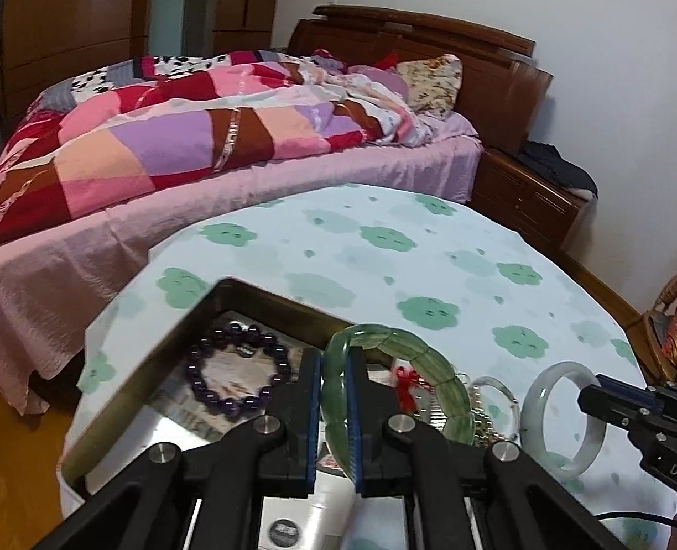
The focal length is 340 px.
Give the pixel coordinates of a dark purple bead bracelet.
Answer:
(237, 377)

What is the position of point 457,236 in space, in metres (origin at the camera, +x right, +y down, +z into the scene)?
(0.163, -0.052, 0.445)

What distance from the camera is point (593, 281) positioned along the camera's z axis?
1.469 meters

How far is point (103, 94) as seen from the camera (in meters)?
0.746

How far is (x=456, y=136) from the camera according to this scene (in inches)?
56.18

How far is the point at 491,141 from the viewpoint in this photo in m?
1.447

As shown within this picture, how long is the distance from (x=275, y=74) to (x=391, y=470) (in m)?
1.408

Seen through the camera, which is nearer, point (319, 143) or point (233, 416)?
point (233, 416)

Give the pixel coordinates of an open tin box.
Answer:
[147,386]

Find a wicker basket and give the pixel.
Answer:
[673,291]

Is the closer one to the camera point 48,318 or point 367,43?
point 48,318

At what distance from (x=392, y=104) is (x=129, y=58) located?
8.292 feet

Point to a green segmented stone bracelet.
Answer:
(436, 375)

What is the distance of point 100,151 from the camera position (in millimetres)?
595

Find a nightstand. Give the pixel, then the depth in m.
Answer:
(530, 198), 1.298 m

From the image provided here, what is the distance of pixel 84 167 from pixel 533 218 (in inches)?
62.96

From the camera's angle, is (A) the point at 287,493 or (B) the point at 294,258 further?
(B) the point at 294,258

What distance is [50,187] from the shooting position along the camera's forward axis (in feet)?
1.704

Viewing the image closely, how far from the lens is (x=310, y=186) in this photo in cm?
92.4

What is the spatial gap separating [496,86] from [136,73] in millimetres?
1850

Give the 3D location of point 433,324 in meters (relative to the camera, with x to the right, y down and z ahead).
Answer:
(0.093, 0.048, 0.323)

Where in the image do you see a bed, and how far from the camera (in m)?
[192, 148], 0.723 m

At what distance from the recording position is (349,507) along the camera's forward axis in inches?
7.02
